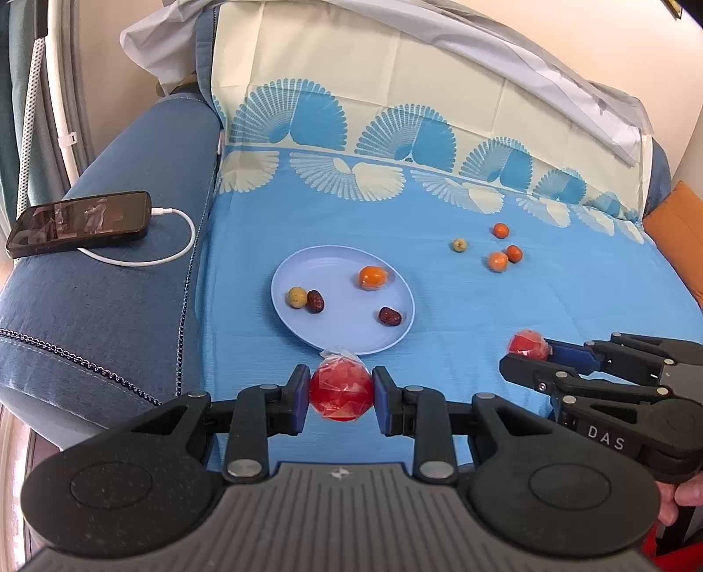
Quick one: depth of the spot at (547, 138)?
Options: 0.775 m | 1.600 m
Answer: 0.775 m
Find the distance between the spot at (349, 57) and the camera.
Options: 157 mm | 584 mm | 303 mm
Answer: 584 mm
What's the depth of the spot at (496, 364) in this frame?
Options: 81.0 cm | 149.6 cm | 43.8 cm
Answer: 43.8 cm
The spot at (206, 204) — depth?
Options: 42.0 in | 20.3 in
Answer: 20.3 in
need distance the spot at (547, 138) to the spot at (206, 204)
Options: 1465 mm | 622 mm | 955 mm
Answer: 955 mm
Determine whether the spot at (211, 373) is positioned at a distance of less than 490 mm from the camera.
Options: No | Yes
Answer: Yes
